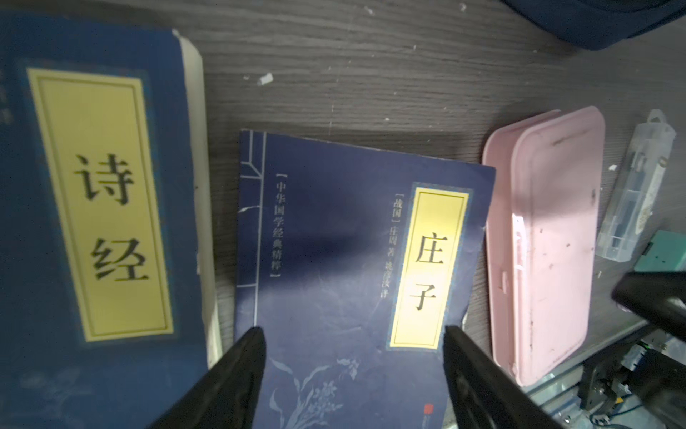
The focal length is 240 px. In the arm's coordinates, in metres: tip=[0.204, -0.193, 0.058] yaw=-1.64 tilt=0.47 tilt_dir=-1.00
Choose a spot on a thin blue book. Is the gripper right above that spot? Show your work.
Thin blue book: pixel (334, 260)
Spot straight below the gripper: (321, 293)
Gap right in the picture ≈ 0.007 m
Gap up in the picture ≈ 0.017 m
Picture right, in the arm's axes = (cos(yaw), sin(yaw)) = (cos(-1.64), sin(-1.64)) = (-0.069, -0.998)
Picture up, in the arm's axes = (-sin(yaw), cos(yaw)) = (0.998, -0.069)
Move = gap right × picture right + gap up × picture up = 0.007 × (-0.069, -0.998) + 0.017 × (0.998, -0.069) = (0.016, -0.008) m
New position = tip + move = (0.204, -0.193) + (0.016, -0.008) = (0.220, -0.201) m
Length of the move = √(0.016² + (-0.008)²) = 0.018 m
Lined up (within 0.02 m)? 0.018 < 0.02, so yes
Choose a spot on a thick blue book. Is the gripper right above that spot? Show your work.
Thick blue book: pixel (93, 204)
Spot straight below the gripper: (321, 293)
Gap right in the picture ≈ -0.083 m
Gap up in the picture ≈ 0.051 m
Picture right, in the arm's axes = (cos(yaw), sin(yaw)) = (cos(-1.64), sin(-1.64)) = (-0.069, -0.998)
Picture up, in the arm's axes = (-sin(yaw), cos(yaw)) = (0.998, -0.069)
Move = gap right × picture right + gap up × picture up = -0.083 × (-0.069, -0.998) + 0.051 × (0.998, -0.069) = (0.057, 0.079) m
New position = tip + move = (0.204, -0.193) + (0.057, 0.079) = (0.261, -0.114) m
Length of the move = √(0.057² + 0.079²) = 0.097 m
Lined up (within 0.02 m)? 0.097 ≥ 0.02, so no
